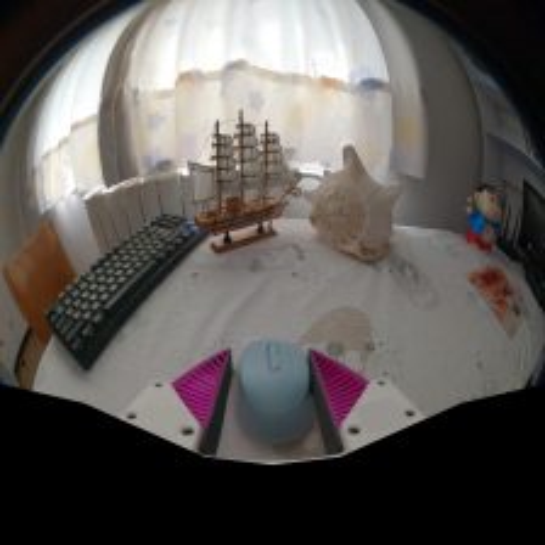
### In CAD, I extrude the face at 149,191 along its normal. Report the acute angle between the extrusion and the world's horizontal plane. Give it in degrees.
0°

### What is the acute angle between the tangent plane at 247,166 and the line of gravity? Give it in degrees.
2°

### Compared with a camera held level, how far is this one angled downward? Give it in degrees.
36°

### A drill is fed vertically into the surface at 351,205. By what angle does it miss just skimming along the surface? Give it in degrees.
21°

